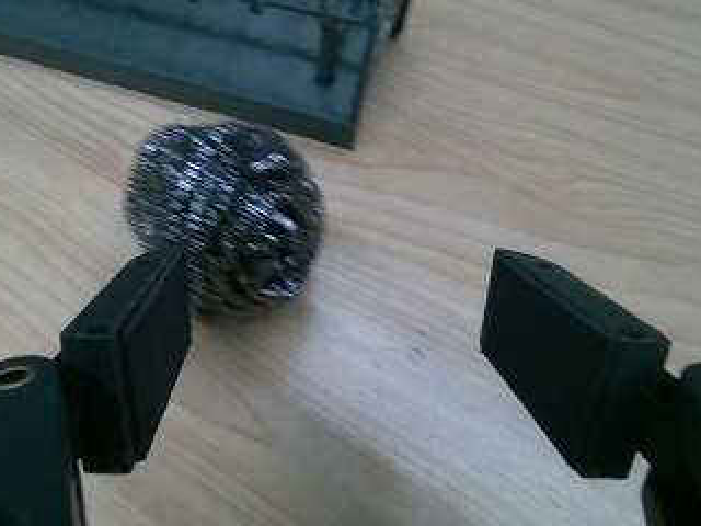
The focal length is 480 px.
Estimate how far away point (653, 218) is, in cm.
19.0
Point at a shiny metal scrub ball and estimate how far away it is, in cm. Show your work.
Position in the image: (224, 200)
Endpoints: (128, 219), (323, 219)
Size in pixels = 323 - 128 = 195 px
Actual size: about 5.5 cm
Distance from the camera = focal length * actual size / size in pixels = 480 * 5.5 / 195 = 13.5 cm
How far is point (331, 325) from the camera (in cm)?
16.1
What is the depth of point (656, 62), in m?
0.251
